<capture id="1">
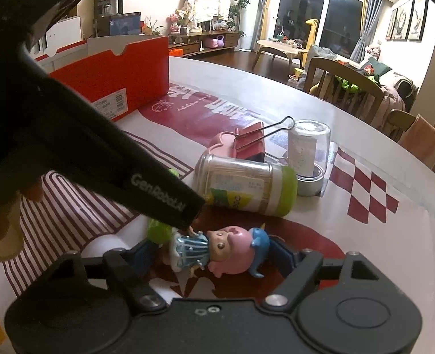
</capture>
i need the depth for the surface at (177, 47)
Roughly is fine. Approximately 255cm
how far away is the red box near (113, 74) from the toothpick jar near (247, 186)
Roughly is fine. Approximately 23cm
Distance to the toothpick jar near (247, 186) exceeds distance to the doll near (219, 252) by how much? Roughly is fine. Approximately 4cm
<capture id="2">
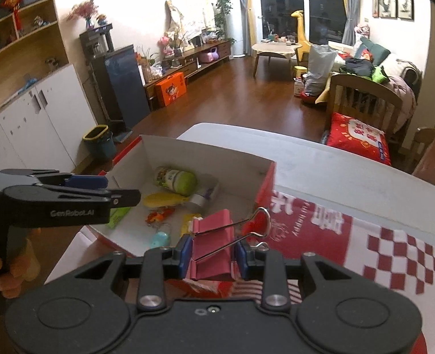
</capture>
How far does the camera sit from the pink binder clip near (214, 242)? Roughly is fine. Approximately 13cm
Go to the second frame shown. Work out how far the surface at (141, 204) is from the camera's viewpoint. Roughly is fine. Approximately 42cm
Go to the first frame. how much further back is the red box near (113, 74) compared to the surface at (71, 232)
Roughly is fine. Approximately 9cm
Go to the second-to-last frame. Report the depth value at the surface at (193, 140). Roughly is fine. Approximately 26cm
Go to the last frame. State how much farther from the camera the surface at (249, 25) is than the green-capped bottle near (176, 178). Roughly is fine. Approximately 330cm
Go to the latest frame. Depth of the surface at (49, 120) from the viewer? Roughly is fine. Approximately 134cm
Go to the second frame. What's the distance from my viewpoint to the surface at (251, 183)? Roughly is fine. Approximately 37cm
